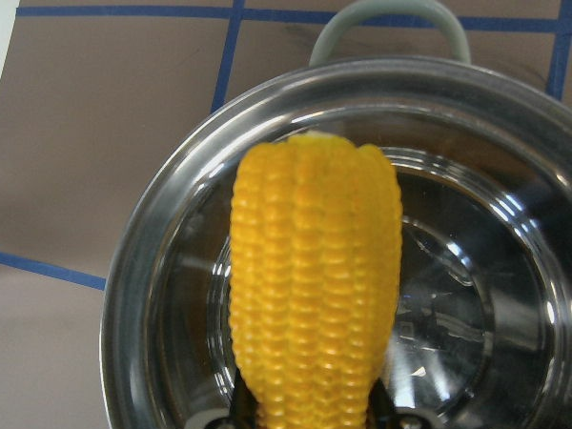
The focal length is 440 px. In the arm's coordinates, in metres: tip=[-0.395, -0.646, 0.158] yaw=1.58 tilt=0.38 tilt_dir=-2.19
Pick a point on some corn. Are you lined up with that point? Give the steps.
Corn: pixel (316, 212)
Where the gripper would land: (303, 388)
Gap right in the picture: about 0.017 m
Gap up in the picture: about 0.057 m
Picture right, in the arm's axes = (cos(yaw), sin(yaw)) = (cos(1.58), sin(1.58)) = (-0.009, 1.000)
Picture up, in the arm's axes = (-sin(yaw), cos(yaw)) = (-1.000, -0.009)
Move = gap right * picture right + gap up * picture up = 0.017 * (-0.009, 1.000) + 0.057 * (-1.000, -0.009) = (-0.057, 0.016) m
New position = tip + move = (-0.395, -0.646) + (-0.057, 0.016) = (-0.452, -0.630) m
Length of the move = sqrt((-0.057)^2 + 0.016^2) = 0.059 m
Lined up (within 0.02 m)? 0.059 >= 0.02, so no
